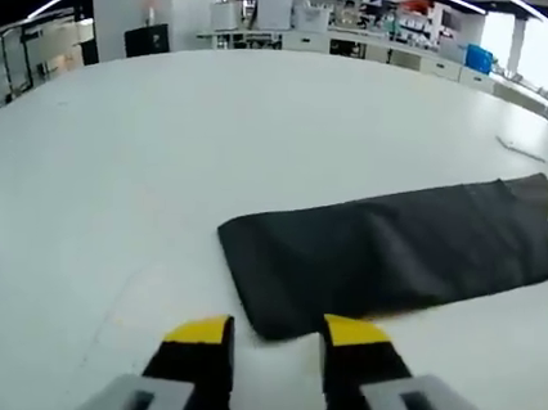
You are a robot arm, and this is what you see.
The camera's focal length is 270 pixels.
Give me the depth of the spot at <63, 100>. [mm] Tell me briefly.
Approximately 519 millimeters.
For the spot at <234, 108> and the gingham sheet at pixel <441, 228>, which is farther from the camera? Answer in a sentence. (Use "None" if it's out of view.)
None
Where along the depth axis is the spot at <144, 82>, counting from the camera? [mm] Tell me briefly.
Roughly 540 millimeters from the viewpoint.
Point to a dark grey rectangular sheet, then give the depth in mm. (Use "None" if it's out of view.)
<404, 249>, 170 millimeters
